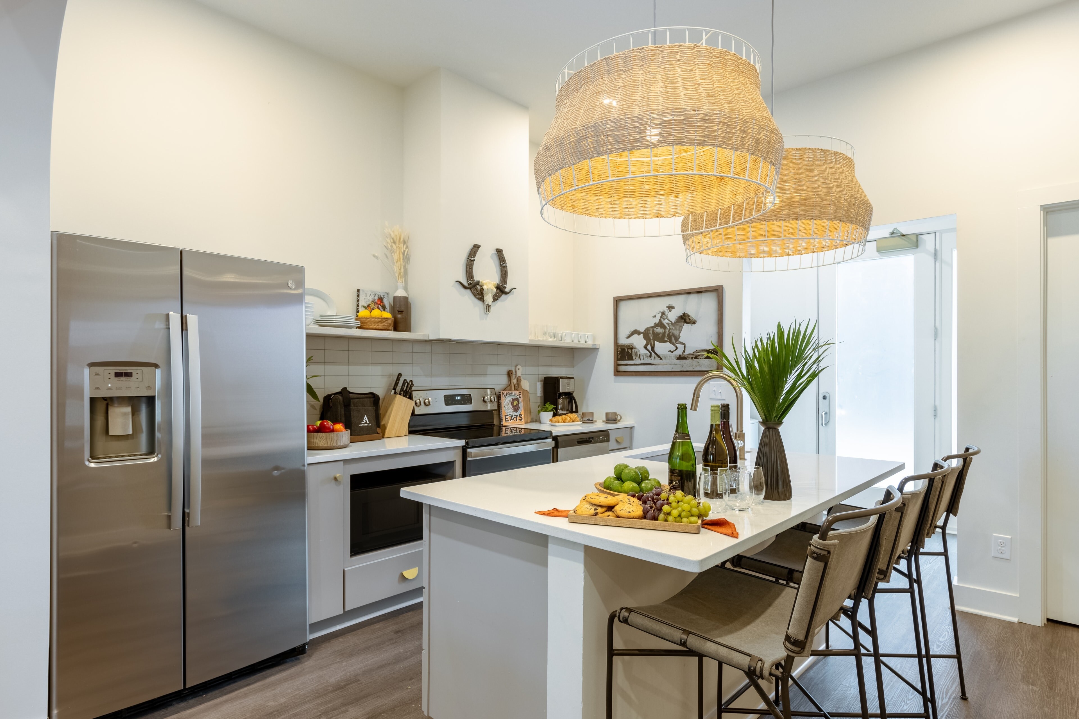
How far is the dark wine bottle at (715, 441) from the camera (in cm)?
184.8
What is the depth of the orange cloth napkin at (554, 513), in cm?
164.0
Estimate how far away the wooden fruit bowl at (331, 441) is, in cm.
289.8
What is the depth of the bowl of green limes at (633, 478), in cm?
183.6
